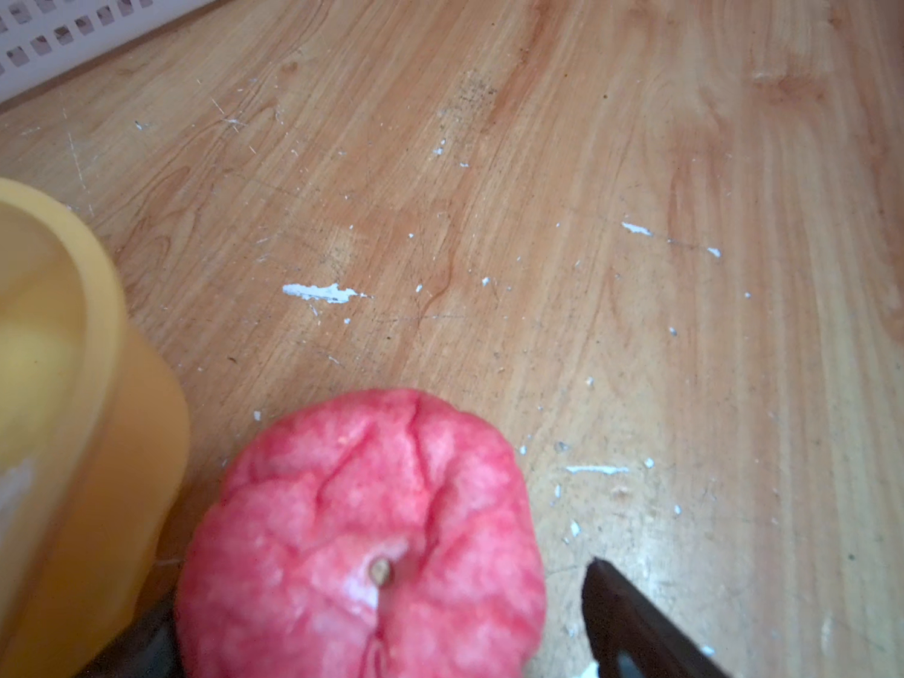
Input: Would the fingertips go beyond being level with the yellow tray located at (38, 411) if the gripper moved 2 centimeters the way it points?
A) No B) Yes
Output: A
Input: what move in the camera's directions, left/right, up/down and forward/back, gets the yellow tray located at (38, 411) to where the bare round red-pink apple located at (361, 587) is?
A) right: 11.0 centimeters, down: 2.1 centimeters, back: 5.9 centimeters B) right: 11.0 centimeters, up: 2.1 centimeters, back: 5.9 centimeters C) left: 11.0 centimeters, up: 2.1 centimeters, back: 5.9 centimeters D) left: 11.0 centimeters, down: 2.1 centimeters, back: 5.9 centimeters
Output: A
